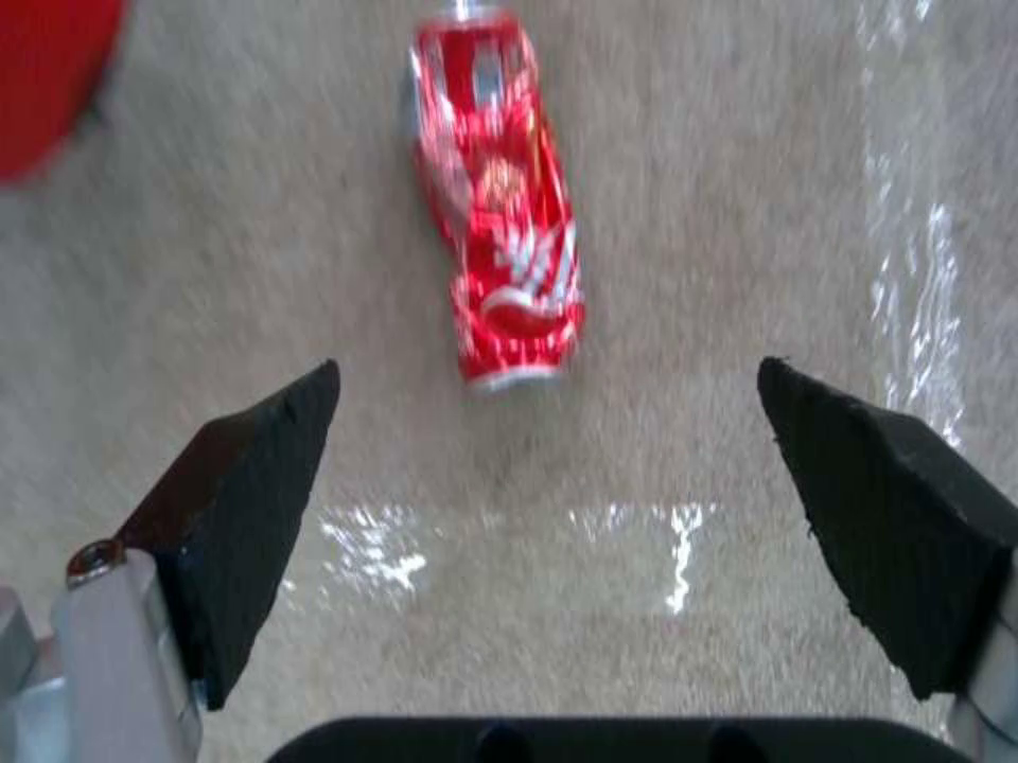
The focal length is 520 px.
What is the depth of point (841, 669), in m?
0.252
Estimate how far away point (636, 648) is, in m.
0.259
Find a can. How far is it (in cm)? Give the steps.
Position in the image: (497, 200)
Endpoints: (429, 204), (563, 175)
Apparent size = sqrt((563 - 429)^2 + (204 - 175)^2) = 137 px
True size ≈ 6.3 cm
Depth = focal length * true size / apparent size = 520 * 6.3 / 137 = 23.9 cm
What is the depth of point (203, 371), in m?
0.282
